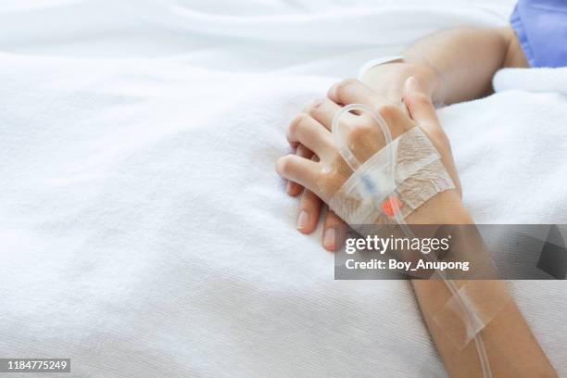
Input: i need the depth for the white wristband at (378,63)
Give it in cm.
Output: 77.4 centimeters
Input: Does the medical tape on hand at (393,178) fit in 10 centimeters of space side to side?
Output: yes
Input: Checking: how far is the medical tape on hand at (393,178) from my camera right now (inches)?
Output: 24.5 inches
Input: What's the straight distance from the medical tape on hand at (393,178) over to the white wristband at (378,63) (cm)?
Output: 18.2 centimeters
